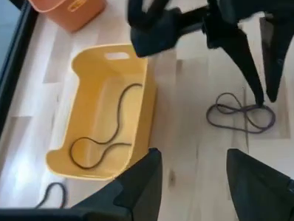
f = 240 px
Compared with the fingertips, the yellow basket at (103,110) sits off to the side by 4.1 in to the left.
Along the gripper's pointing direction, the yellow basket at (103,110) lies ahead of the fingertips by 8.1 in.
